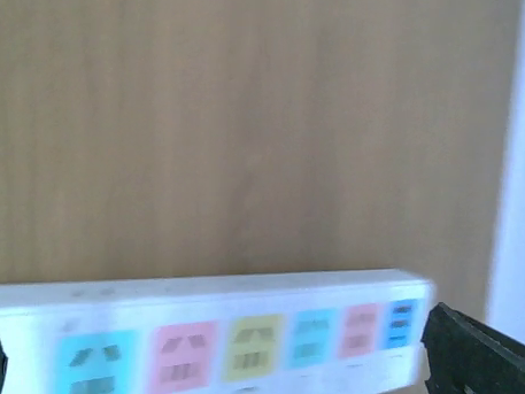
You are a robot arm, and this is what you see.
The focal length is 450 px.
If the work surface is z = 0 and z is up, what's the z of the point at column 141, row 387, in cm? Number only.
3
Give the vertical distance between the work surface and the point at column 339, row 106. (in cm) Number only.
0
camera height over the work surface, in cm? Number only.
20
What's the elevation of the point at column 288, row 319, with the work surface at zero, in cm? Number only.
3
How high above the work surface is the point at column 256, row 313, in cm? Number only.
3
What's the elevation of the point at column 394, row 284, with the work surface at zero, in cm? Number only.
3
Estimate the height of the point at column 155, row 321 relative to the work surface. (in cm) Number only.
3
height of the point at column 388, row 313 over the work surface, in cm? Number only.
3
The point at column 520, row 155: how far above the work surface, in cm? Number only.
0
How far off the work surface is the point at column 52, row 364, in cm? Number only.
3
